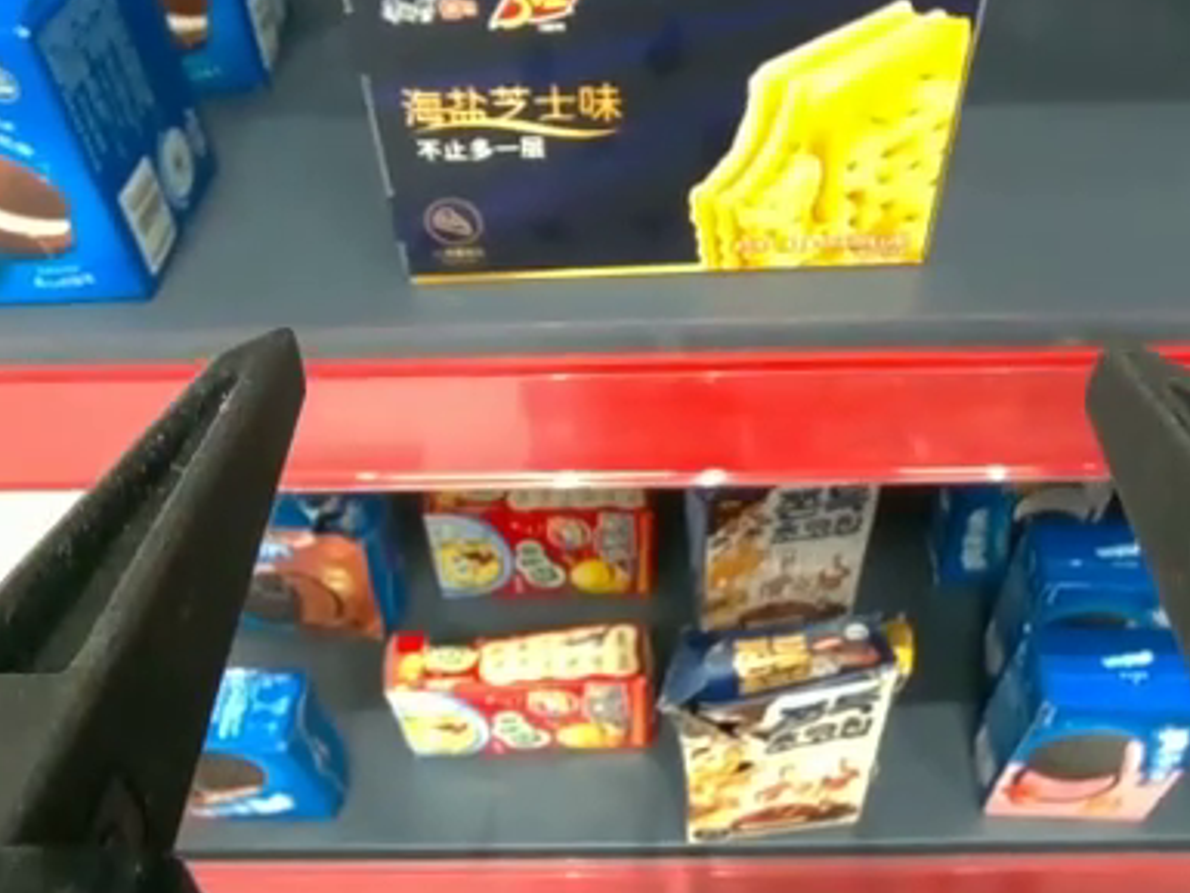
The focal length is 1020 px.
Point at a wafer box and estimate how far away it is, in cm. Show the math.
Position in the image: (666, 54)
Edges: (367, 84), (969, 66)
Apparent span = sqrt((969 - 367)^2 + (84 - 66)^2) = 602 px
Real span: about 15.6 cm
Distance = focal length * real span / apparent span = 1020 * 15.6 / 602 = 26.4 cm
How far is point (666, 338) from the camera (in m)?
0.29
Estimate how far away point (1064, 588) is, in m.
0.55
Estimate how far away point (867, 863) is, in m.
0.57
